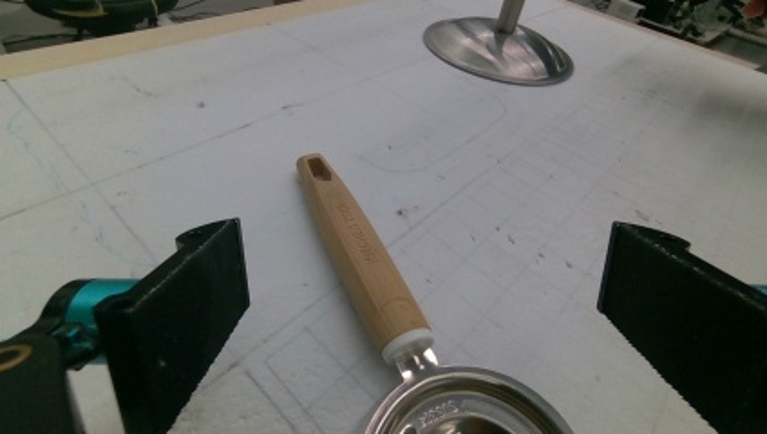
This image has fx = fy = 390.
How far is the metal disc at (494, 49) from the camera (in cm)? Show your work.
Actual span ~ 14.5 cm
Edge pixels: (426, 33), (572, 68)
Apparent span = sqrt((572 - 426)**2 + (68 - 33)**2) = 150 px
Distance = focal length * actual span / apparent span = 390 * 14.5 / 150 = 37.7 cm
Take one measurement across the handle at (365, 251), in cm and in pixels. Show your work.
Actual span ~ 2.1 cm
Edge pixels: (336, 267), (381, 243)
Apparent span = sqrt((381 - 336)**2 + (267 - 243)**2) = 51 px
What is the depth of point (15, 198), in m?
0.182
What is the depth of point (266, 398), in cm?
13.4
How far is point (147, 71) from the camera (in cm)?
27.6
